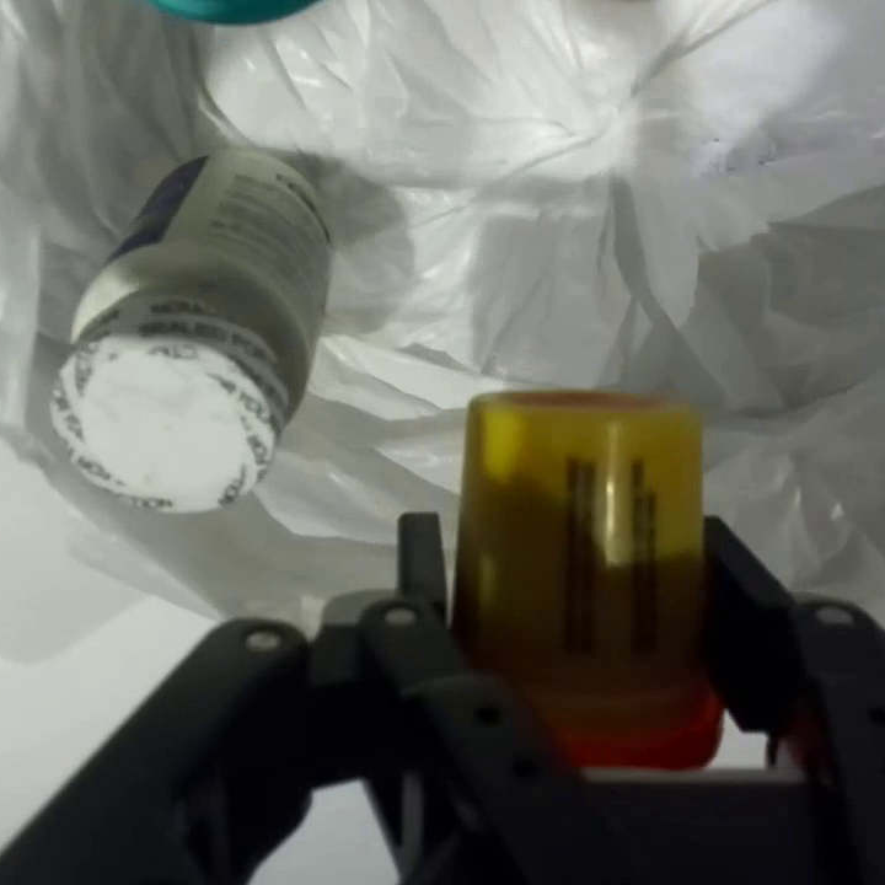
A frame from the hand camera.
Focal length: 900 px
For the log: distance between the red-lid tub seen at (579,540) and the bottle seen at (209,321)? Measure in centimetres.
7.2
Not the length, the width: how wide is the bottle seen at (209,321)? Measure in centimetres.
4.3
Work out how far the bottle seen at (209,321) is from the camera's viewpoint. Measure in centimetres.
15.3
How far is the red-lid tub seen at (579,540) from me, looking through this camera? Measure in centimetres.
14.5
